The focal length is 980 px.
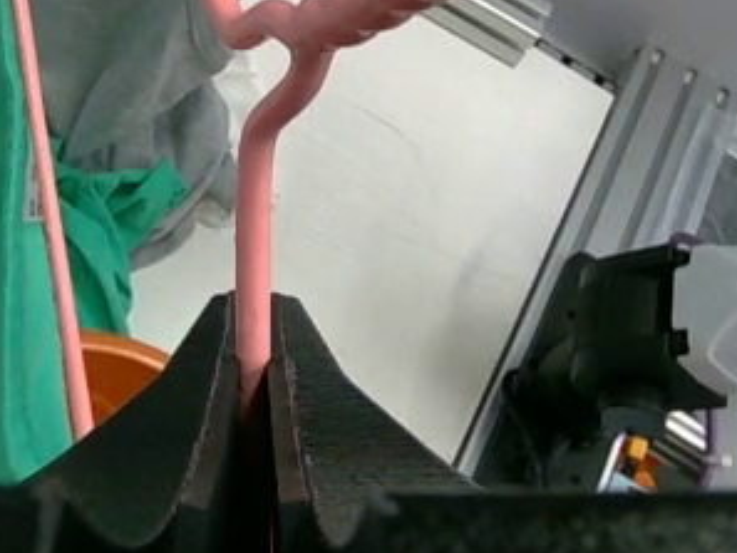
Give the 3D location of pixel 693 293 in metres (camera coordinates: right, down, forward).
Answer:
(0.159, 0.008, 0.501)

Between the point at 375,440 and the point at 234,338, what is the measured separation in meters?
0.036

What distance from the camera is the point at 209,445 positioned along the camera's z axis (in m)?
0.089

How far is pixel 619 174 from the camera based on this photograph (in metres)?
0.727

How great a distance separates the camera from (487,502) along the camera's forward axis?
0.035 metres

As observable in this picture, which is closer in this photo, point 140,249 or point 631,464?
point 140,249

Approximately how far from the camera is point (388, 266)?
25.12 inches

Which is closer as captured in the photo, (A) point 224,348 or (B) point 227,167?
(A) point 224,348

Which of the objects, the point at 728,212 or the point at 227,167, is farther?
the point at 728,212

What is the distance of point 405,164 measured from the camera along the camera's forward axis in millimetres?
672

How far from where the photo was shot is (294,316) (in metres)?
0.133

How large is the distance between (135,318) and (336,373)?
477 millimetres

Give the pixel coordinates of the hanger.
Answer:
(323, 23)

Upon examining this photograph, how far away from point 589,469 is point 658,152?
25.9 centimetres

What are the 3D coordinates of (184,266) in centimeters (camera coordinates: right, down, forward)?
(-11.3, -0.6, 59.2)

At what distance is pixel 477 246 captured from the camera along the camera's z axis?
66.7 centimetres

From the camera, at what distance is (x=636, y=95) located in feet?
2.498

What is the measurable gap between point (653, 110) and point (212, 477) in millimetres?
731
